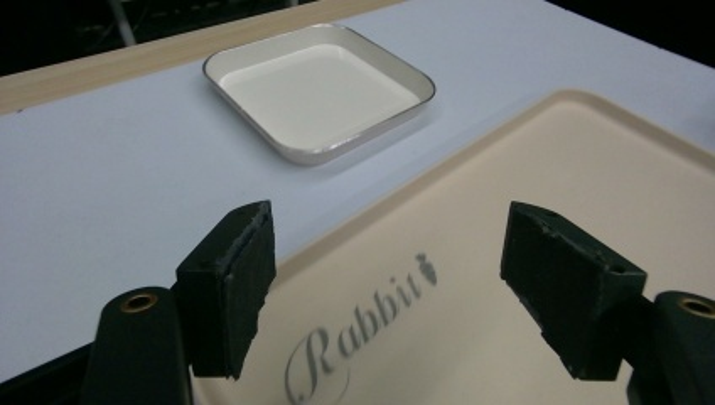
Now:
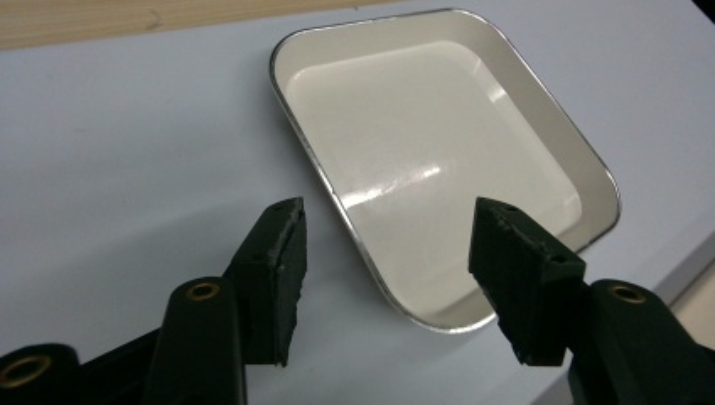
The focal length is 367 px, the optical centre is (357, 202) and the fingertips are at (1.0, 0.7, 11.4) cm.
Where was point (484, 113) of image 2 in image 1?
[355, 75]
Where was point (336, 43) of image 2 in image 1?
[245, 55]
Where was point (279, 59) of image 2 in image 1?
[209, 69]
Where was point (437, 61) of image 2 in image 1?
[316, 57]
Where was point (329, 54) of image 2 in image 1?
[243, 64]
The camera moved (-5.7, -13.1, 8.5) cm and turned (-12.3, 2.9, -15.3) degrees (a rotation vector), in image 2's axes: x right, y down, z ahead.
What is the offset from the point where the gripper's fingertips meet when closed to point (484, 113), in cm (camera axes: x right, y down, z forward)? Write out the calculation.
Same point in image 1: (355, 75)
Lens distortion: small
Corrected for the turn = (355, 75) rotated by (12.3, -2.9, 15.3) degrees = (384, -19)
Parallax in y = -19 − 113 = -132 px
Pixels from centre = -19 − 202 = -221 px
Depth = (focal length × move down − pixels from centre × move ahead) ÷ parallax = (367 × (-13.1) − (-221) × 8.5) ÷ (-132) = (-4807.7 − (-1878.5)) ÷ (-132) = -2929.2 ÷ (-132) = 22.2 cm
Right of the camera = (x − centre x) × depth ÷ focal length = (484 − 357) × 22.2 ÷ 367 = 7.7 cm
Down from the camera = (y − centre y) × depth ÷ focal length = (113 − 202) × 22.2 ÷ 367 = -5.4 cm
Offset = (right, down, depth) − fingertips = (7.7, -5.4, 22.2) − (1.0, 0.7, 11.4) = (6.7, -6.1, 10.8) cm
Between the fingers? no
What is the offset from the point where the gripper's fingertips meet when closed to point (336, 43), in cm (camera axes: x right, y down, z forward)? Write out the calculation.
Same point in image 1: (245, 55)
Lens distortion: small
Corrected for the turn = (245, 55) rotated by (12.3, -2.9, 15.3) degrees = (269, -82)
Parallax in y = -82 − 43 = -125 px
Pixels from centre = -82 − 202 = -284 px
Depth = (focal length × move down − pixels from centre × move ahead) ÷ parallax = (367 × (-13.1) − (-284) × 8.5) ÷ (-125) = (-4807.7 − (-2414)) ÷ (-125) = -2393.7 ÷ (-125) = 19.1 cm
Right of the camera = (x − centre x) × depth ÷ focal length = (336 − 357) × 19.1 ÷ 367 = -1.1 cm
Down from the camera = (y − centre y) × depth ÷ focal length = (43 − 202) × 19.1 ÷ 367 = -8.3 cm
Offset = (right, down, depth) − fingertips = (-1.1, -8.3, 19.1) − (1.0, 0.7, 11.4) = (-2.1, -9.0, 7.7) cm
Between the fingers? no
